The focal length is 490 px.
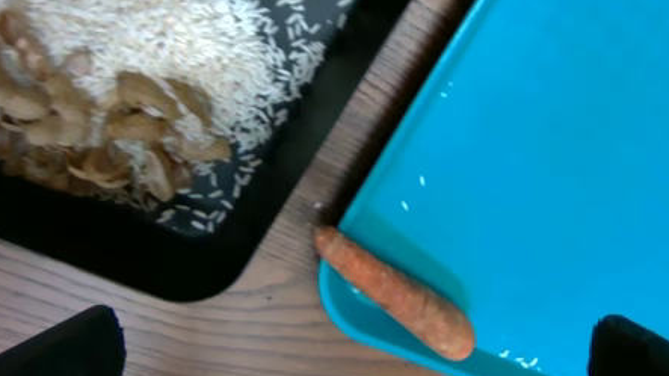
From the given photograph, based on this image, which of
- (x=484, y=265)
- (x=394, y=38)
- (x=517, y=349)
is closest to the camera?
(x=394, y=38)

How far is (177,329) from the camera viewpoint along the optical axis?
0.26 meters

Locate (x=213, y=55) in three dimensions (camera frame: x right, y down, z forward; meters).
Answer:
(-0.051, -0.056, 0.207)

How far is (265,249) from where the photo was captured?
25.4 cm

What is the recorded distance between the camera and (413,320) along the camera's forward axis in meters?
0.25

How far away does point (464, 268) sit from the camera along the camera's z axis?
0.905 feet

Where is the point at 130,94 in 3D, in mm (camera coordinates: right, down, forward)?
(-81, -37, 197)

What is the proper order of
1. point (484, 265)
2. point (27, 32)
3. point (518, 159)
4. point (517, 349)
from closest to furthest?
1. point (27, 32)
2. point (518, 159)
3. point (484, 265)
4. point (517, 349)

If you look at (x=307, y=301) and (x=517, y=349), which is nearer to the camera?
(x=307, y=301)

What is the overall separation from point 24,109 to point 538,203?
249mm

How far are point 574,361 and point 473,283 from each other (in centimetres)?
10.5

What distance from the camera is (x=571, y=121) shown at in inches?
10.02

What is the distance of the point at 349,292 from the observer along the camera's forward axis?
26.4 centimetres

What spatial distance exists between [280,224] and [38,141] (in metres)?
0.11

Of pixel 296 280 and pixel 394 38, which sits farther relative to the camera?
pixel 296 280

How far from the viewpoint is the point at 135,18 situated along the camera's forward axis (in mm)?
194

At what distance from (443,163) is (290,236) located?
86 mm

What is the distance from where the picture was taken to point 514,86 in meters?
0.24

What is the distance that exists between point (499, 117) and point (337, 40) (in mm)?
93

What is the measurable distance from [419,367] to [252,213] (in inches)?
5.93

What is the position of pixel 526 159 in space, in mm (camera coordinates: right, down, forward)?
(103, -15, 258)

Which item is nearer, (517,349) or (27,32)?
(27,32)

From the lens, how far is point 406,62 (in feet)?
0.76
